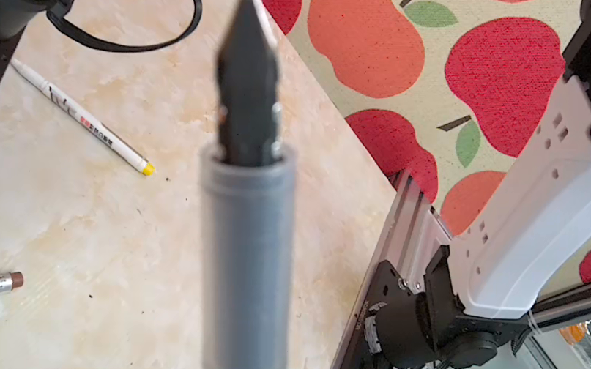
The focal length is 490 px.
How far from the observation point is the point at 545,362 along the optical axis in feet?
2.83

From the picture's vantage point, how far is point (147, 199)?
0.39 meters

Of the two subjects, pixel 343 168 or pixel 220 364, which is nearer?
pixel 220 364

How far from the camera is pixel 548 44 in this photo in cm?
65.4

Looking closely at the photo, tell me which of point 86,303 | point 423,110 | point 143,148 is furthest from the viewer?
point 423,110

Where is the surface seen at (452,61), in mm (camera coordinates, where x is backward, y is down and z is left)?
(-697, -153, -205)

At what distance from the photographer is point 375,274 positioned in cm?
58.7

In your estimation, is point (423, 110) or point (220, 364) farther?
point (423, 110)

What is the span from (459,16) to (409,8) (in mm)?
64

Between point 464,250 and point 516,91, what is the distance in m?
0.35

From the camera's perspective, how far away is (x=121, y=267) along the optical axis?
344 millimetres

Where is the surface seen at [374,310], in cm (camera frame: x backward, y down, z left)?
(-53.0, 12.5, -7.9)

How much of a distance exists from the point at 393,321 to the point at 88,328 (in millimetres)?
300

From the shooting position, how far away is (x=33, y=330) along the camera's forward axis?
11.01 inches

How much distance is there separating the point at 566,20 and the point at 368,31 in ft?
0.78

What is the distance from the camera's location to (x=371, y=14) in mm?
703

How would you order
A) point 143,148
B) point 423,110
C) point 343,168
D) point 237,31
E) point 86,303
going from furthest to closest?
point 423,110
point 343,168
point 143,148
point 86,303
point 237,31

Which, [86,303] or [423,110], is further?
[423,110]

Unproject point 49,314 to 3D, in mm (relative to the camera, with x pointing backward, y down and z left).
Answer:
(-291, 76, 156)

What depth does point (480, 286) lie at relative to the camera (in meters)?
0.41

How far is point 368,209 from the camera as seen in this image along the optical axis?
2.131ft

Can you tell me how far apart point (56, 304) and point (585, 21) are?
0.35 m

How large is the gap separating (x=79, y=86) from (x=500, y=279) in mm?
361
